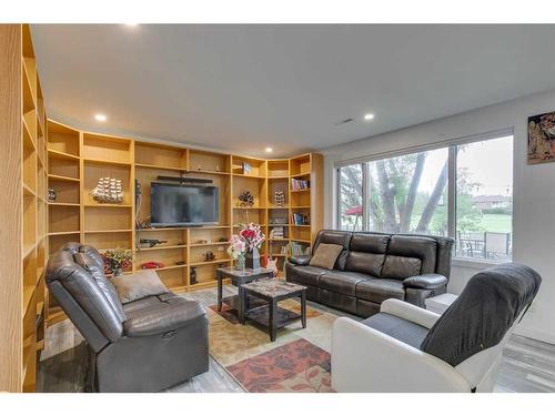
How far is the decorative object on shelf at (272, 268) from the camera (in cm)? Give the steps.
Edges: (271, 258), (273, 276)
True size ~ 33.0 cm
Size in the image = sqrt((273 - 271)**2 + (276 - 258)**2) = 18 px
Focal length ~ 270 px
Depth = focal length * true size / size in the image = 270 * 33.0 / 18 = 495.0 cm
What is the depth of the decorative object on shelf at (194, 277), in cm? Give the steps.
Edges: (192, 266), (194, 284)
True size ~ 30.5 cm
Size in the image = sqrt((194 - 192)**2 + (284 - 266)**2) = 18 px
Depth = focal length * true size / size in the image = 270 * 30.5 / 18 = 457.5 cm
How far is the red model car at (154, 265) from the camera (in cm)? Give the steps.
Edges: (140, 265), (164, 265)
True size ~ 36.5 cm
Size in the image = 164 - 140 = 24 px
Depth = focal length * true size / size in the image = 270 * 36.5 / 24 = 410.6 cm
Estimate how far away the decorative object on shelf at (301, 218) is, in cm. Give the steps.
Edges: (292, 218), (310, 218)
True size ~ 35.7 cm
Size in the image = 310 - 292 = 18 px
Depth = focal length * true size / size in the image = 270 * 35.7 / 18 = 535.5 cm
